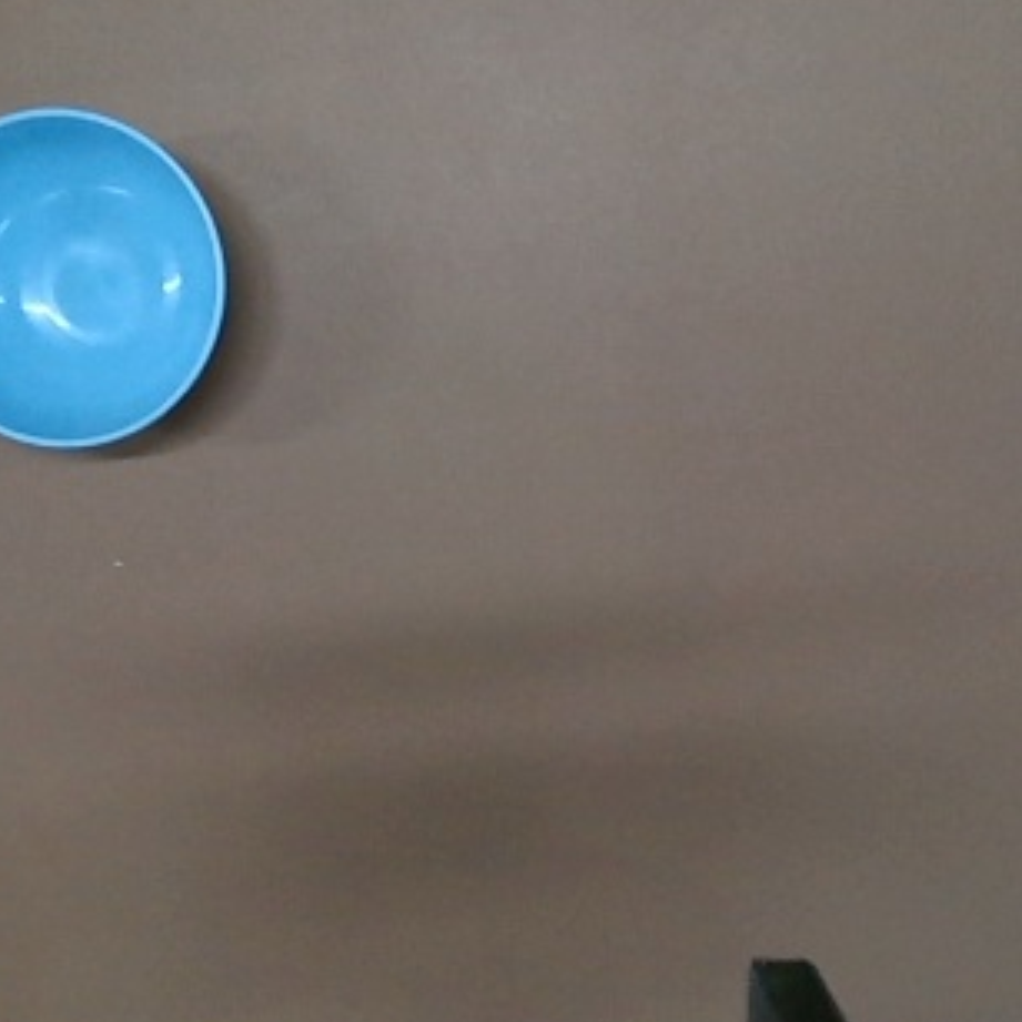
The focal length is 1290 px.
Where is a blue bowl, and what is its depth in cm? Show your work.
Location: (61, 271)
Edge pixels: (61, 111), (61, 447)
Apparent span = 447 - 111 = 336 px
Physical span ≈ 13.6 cm
Depth = focal length · physical span / apparent span = 1290 · 13.6 / 336 = 52.2 cm
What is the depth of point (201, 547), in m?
0.58
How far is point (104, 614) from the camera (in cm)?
58.7
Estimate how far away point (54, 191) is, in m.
0.54
